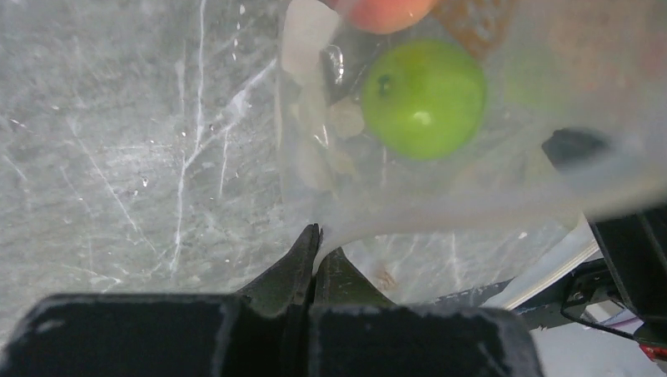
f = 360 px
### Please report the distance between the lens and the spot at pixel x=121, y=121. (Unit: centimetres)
The camera is 24.8 centimetres from the spot at pixel x=121, y=121.

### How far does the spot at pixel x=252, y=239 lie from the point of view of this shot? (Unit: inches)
Its depth is about 12.8 inches.

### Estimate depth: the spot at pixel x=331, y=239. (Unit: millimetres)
I'd estimate 126 millimetres.

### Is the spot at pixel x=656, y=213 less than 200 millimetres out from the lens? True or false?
True

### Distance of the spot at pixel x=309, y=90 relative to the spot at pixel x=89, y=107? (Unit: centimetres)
Approximately 14.9 centimetres.

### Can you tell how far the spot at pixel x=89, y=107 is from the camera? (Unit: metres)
It's roughly 0.239 metres from the lens.

